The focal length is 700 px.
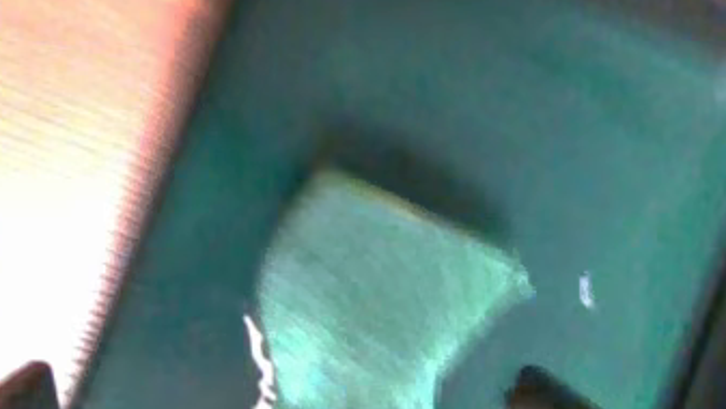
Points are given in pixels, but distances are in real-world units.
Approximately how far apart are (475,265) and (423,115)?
52mm

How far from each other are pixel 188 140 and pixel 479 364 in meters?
0.116

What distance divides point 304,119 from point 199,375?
0.086 meters

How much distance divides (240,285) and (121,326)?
39 millimetres

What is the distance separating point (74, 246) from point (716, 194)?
0.206 m

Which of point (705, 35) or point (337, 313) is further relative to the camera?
point (705, 35)

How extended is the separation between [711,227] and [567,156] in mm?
54

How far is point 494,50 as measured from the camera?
22.3 cm

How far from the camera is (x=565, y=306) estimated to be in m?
0.236

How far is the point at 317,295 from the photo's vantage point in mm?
195

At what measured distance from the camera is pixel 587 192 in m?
0.233

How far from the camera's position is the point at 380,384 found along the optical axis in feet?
0.652

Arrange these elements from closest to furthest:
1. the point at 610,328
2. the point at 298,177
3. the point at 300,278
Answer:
the point at 300,278 < the point at 298,177 < the point at 610,328

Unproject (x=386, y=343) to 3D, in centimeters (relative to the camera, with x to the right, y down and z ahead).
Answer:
(0.6, 3.8, 19.7)

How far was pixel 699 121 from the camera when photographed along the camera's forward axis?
0.778 ft

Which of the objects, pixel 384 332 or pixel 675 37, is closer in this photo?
pixel 384 332

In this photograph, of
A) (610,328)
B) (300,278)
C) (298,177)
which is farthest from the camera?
(610,328)

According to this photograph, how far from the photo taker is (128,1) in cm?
20.3

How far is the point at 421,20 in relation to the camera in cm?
21.7

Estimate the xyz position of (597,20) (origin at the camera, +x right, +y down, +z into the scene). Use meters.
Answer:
(0.074, -0.059, 0.228)

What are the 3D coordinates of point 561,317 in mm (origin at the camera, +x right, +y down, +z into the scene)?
(63, 36, 236)

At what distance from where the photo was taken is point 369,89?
217mm

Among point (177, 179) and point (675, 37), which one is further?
point (675, 37)
